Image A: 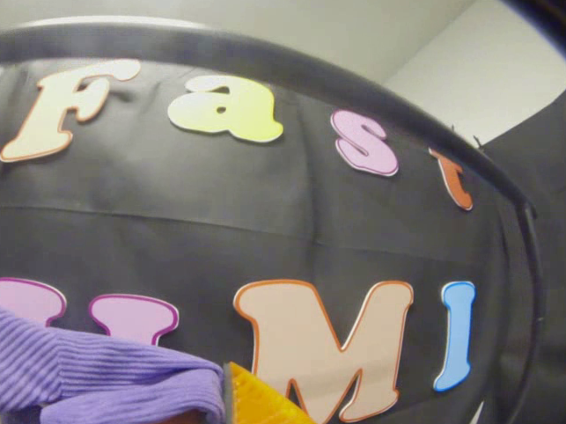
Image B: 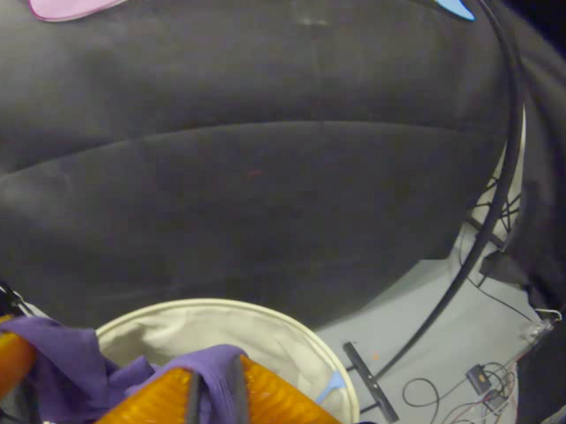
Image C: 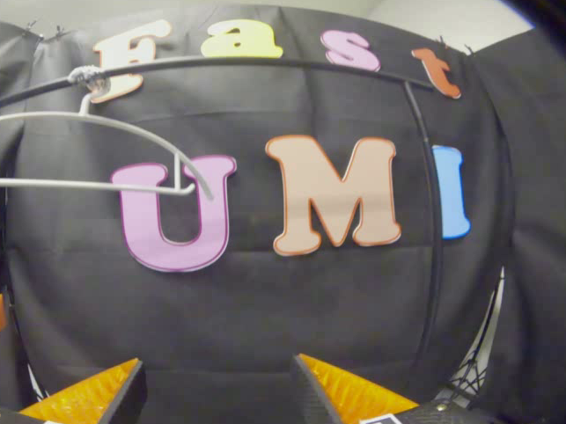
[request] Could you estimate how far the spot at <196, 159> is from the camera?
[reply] 24.9 inches or so.
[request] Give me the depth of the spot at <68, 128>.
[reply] I'd estimate 22.4 inches.
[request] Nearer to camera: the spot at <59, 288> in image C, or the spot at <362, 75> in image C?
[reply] The spot at <362, 75> in image C is in front.
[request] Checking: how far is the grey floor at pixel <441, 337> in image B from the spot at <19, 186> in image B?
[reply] It's about 58.7 inches.
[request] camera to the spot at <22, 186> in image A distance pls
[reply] The camera is 12.5 inches from the spot at <22, 186> in image A.
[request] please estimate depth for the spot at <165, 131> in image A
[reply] Approximately 18.5 inches.
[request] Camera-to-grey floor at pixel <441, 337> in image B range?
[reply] 38.6 inches, roughly.
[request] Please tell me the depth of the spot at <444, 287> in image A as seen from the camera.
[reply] The spot at <444, 287> in image A sits about 21.8 inches away.
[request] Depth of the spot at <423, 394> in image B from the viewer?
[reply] Approximately 31.1 inches.
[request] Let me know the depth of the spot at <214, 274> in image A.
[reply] It's about 14.2 inches away.
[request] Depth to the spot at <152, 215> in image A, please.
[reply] The camera is 14.6 inches from the spot at <152, 215> in image A.
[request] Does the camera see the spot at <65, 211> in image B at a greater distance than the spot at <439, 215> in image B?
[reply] No
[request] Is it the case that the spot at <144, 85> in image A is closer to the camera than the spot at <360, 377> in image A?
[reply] No
